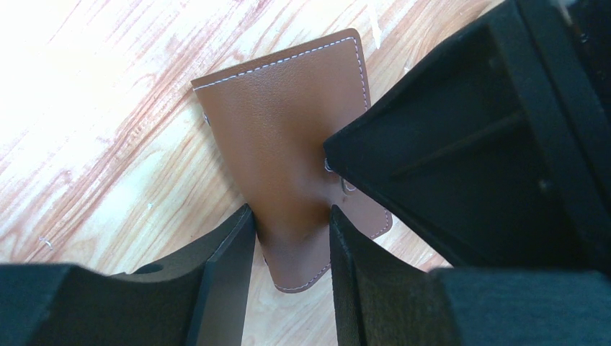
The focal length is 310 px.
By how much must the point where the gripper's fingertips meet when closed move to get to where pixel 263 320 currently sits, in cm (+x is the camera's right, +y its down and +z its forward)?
(-1.6, 6.5, 2.6)

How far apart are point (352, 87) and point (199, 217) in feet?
0.301

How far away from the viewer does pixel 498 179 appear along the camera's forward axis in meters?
0.077

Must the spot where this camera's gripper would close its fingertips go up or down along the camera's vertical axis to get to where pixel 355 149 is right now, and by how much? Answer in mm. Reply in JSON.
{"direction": "up", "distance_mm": 28}

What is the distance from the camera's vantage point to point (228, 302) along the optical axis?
9.0cm

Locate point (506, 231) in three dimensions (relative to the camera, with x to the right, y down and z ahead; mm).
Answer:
(51, 15, 76)

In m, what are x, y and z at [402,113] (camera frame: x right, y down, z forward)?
(0.031, -0.018, 0.097)

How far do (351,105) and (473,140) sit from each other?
64 mm

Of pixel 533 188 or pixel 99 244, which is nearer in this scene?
pixel 533 188

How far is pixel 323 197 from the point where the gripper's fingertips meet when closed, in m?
0.019

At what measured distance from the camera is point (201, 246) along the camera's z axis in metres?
0.092

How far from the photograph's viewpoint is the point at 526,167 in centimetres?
7.1

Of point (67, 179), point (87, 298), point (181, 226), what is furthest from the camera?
point (181, 226)

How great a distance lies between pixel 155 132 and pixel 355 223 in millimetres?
102

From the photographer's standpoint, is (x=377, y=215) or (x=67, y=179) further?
(x=377, y=215)

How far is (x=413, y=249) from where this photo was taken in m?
0.211

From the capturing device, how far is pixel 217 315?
79 millimetres

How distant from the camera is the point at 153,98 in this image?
5.01 inches

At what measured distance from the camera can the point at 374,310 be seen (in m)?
0.049

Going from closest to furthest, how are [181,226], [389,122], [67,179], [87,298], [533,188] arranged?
[87,298] < [533,188] < [389,122] < [67,179] < [181,226]

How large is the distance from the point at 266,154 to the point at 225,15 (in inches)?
2.48

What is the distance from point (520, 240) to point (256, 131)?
0.089 m

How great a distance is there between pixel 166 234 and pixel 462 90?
131mm

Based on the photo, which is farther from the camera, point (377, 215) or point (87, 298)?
point (377, 215)

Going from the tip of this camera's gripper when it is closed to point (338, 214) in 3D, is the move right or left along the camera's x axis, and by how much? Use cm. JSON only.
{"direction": "right", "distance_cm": 2.0}

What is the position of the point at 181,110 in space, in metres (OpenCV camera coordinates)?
(-0.052, -0.026, 0.133)

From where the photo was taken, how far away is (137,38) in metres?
0.120
